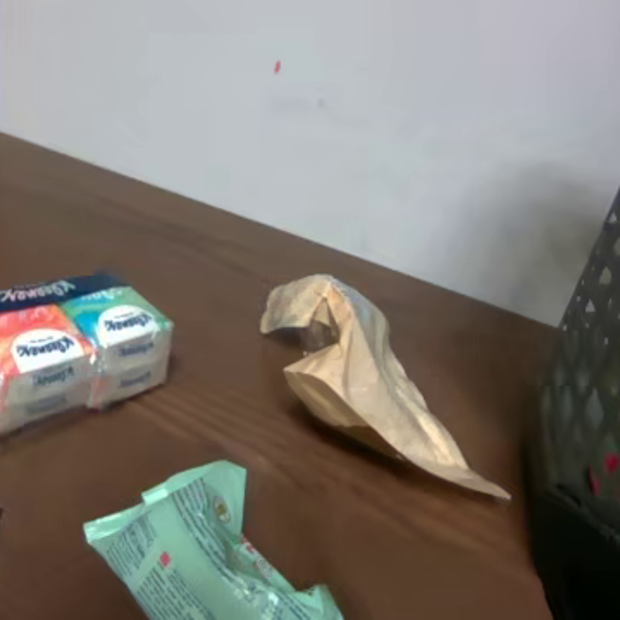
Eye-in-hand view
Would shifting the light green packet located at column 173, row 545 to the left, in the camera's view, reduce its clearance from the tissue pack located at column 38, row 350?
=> Yes
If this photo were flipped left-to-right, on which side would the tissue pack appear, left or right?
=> Right
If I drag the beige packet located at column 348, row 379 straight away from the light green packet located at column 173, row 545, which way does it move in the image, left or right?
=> Right
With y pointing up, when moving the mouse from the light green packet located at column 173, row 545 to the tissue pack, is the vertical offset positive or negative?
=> Positive
